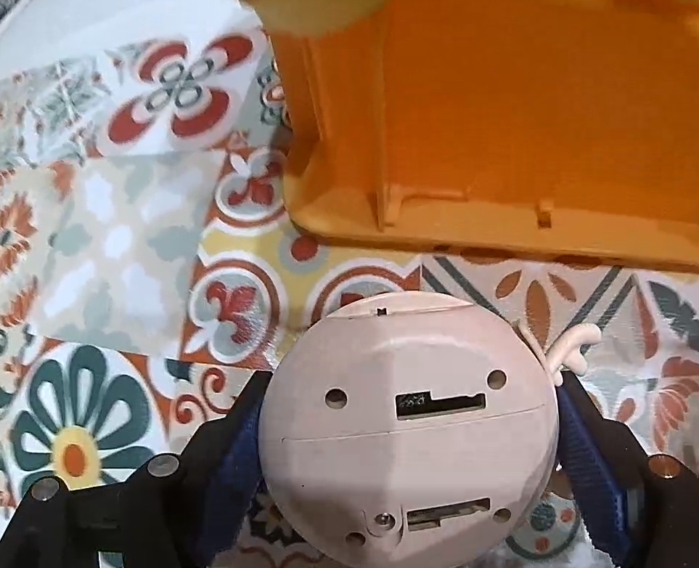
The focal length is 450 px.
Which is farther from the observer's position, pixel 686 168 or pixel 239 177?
pixel 239 177

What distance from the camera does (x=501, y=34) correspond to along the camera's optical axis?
79 mm

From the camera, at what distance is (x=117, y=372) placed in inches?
6.52

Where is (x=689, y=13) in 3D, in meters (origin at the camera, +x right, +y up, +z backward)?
(0.065, 0.053, -0.056)

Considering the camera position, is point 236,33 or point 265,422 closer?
point 265,422

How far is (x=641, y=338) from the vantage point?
149mm

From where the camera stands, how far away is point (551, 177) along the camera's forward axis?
0.449ft

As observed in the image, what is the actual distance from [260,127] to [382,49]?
12.8 cm

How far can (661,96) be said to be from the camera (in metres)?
0.085

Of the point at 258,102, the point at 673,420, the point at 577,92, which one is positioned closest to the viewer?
the point at 577,92

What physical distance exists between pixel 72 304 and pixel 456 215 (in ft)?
0.570

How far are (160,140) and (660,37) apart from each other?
21.9 centimetres

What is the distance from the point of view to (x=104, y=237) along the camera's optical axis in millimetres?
191

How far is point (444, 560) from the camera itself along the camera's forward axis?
0.091 meters

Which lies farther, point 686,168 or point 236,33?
point 236,33

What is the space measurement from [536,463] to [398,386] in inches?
1.47

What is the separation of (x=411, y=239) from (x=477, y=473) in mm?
91

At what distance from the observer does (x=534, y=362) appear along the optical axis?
92 mm

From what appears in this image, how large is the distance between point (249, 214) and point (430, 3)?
0.129 m

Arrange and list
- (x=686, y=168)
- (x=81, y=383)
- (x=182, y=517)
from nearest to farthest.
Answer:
(x=182, y=517)
(x=686, y=168)
(x=81, y=383)

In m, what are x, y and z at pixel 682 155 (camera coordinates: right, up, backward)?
(0.103, 0.040, -0.107)

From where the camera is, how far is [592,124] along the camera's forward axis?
4.12 inches

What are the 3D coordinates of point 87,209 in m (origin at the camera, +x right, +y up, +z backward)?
(-0.136, 0.036, -0.199)
